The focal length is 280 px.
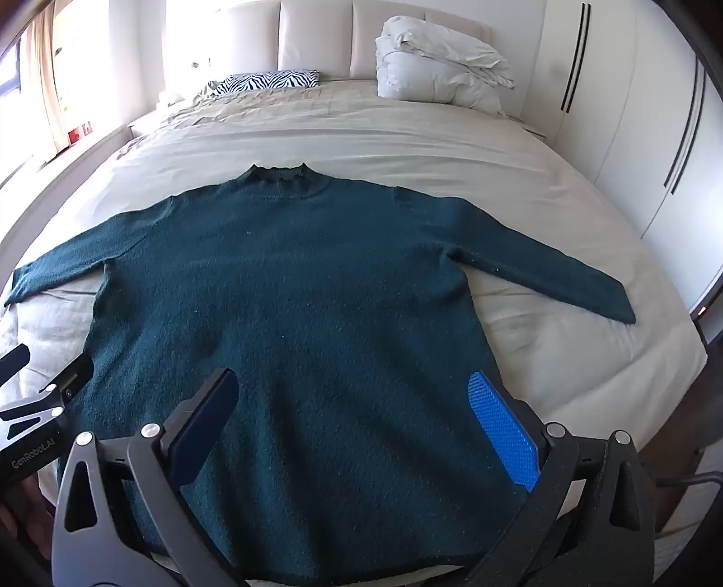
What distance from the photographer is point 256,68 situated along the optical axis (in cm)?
144.1

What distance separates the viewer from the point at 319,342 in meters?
0.307

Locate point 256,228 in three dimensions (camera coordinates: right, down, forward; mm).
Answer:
(-152, -106, 417)

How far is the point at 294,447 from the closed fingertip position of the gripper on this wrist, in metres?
0.155

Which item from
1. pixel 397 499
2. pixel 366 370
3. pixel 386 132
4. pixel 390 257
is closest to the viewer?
pixel 397 499

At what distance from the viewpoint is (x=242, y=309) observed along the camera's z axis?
0.322 metres

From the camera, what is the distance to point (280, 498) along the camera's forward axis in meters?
0.196

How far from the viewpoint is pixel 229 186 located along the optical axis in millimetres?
510

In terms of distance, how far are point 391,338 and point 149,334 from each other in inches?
11.94

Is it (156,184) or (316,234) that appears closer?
(316,234)

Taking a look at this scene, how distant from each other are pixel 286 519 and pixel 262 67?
7.504ft

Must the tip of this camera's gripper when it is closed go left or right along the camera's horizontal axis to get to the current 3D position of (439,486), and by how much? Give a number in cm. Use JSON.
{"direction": "right", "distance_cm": 7.8}

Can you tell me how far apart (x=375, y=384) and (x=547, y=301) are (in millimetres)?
308

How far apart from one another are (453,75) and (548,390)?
1.427 metres

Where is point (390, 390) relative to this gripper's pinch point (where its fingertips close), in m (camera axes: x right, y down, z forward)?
(0.036, 0.058, 0.142)

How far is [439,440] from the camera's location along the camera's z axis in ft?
0.778

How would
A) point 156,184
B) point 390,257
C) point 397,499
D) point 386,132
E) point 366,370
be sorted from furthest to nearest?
point 386,132
point 156,184
point 390,257
point 366,370
point 397,499

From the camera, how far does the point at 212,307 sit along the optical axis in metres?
0.322

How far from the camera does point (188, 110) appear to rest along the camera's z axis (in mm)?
1095

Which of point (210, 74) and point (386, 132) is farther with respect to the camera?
point (210, 74)

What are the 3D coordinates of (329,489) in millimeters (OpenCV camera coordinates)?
(-21, 171, 206)

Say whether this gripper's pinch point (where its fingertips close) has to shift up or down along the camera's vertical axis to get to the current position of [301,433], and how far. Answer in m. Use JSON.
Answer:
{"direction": "down", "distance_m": 0.093}

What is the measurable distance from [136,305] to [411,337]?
376 mm

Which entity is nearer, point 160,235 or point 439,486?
point 439,486

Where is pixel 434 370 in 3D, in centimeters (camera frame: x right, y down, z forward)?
(8.8, 8.0, 28.8)

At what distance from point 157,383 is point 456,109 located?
1.522 metres

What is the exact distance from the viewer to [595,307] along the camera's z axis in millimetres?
355
